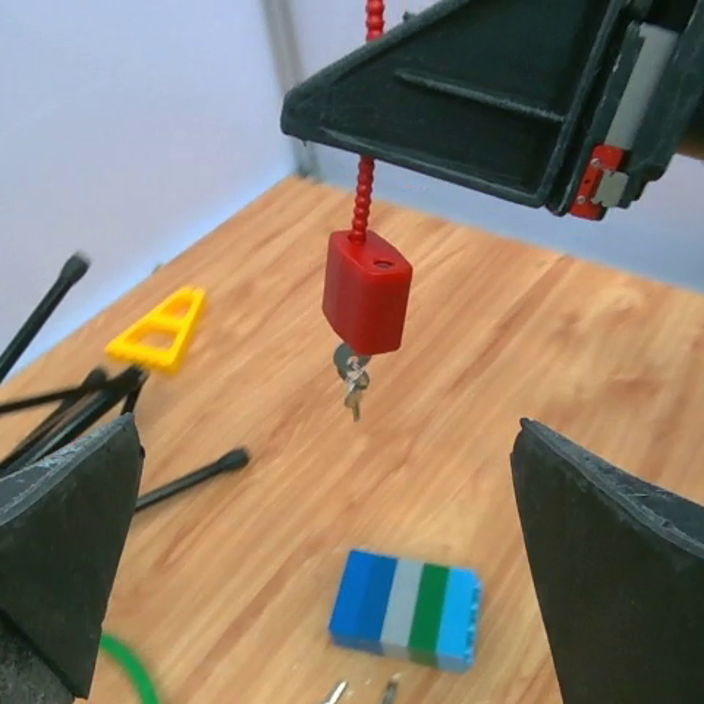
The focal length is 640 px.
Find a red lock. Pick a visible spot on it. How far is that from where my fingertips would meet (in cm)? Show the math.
Where the fingertips would meet: at (328, 432), depth ≈ 14.9 cm
Red lock: at (367, 279), depth ≈ 19.0 cm
Ahead = object depth − fingertip depth = 19.0 − 14.9 = 4.1 cm
Right of the fingertips ≈ 1.1 cm
Down from the fingertips ≈ -4.1 cm
Straight-line distance = √(ahead² + right² + down²) = √(4.1² + 1.1² + (-4.1)²) = 5.9 cm
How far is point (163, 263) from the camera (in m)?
0.879
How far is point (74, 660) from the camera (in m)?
0.110
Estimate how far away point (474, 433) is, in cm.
59.0
